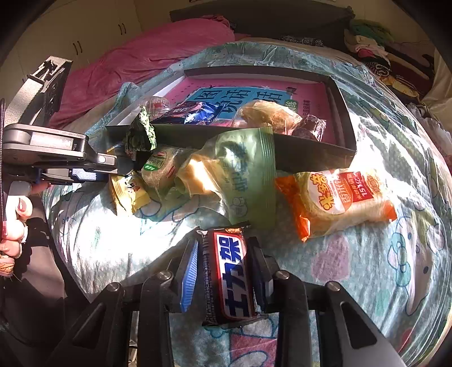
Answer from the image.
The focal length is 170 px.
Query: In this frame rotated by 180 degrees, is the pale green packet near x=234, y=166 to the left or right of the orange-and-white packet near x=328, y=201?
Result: right
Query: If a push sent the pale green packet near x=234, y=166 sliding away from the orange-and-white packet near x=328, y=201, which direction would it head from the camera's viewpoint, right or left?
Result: left
